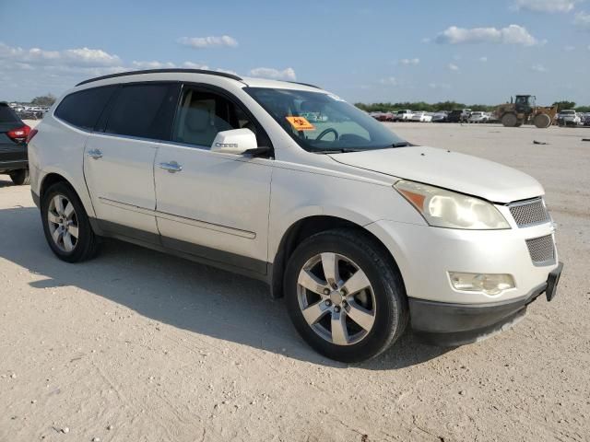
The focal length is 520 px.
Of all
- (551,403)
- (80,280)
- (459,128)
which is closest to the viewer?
(551,403)

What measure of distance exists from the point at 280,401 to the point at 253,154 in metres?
1.64

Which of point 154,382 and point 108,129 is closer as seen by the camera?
point 154,382

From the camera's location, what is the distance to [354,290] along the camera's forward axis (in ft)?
10.3

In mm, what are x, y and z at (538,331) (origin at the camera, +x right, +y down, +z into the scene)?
(1739, 785, 3713)

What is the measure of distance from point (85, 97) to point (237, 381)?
3.47 meters

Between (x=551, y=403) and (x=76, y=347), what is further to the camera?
(x=76, y=347)

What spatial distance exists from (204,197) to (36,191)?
8.47 ft

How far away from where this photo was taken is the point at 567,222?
6.92m

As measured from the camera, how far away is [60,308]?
13.2 ft

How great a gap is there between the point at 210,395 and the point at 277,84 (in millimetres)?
2581

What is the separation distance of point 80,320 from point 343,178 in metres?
2.20

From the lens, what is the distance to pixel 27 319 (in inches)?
151

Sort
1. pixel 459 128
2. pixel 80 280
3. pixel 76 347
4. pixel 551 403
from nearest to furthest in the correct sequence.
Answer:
pixel 551 403 → pixel 76 347 → pixel 80 280 → pixel 459 128

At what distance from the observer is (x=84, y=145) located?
15.8 feet

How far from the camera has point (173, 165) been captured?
4.04 metres

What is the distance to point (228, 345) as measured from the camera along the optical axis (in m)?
3.49

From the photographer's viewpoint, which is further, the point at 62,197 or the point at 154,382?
the point at 62,197

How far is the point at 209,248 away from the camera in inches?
156

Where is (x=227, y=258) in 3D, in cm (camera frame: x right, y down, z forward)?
(-50, 28, 388)

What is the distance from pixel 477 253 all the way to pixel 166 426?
1859 millimetres

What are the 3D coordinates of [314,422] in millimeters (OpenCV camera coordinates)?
(102, 1034, 2674)

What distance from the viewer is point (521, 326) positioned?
149 inches
